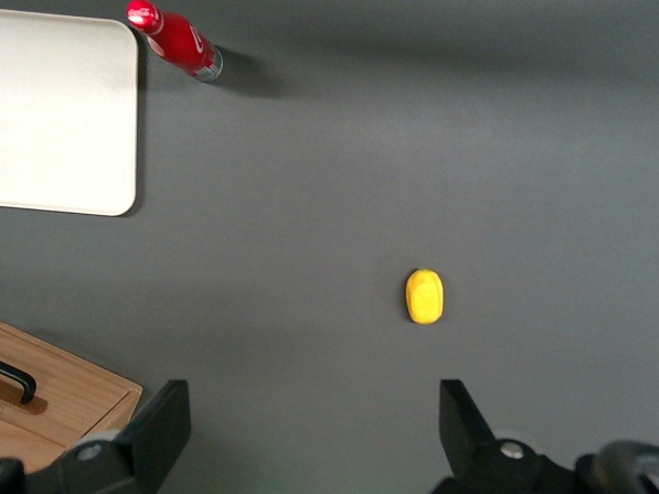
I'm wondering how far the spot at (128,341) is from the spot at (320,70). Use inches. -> 19 in
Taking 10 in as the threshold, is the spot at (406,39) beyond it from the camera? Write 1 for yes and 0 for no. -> 1
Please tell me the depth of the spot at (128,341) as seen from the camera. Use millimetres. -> 651 mm
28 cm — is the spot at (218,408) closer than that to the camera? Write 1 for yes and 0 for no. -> 0
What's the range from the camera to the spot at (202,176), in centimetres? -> 61 cm
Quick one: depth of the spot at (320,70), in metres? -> 0.58 m
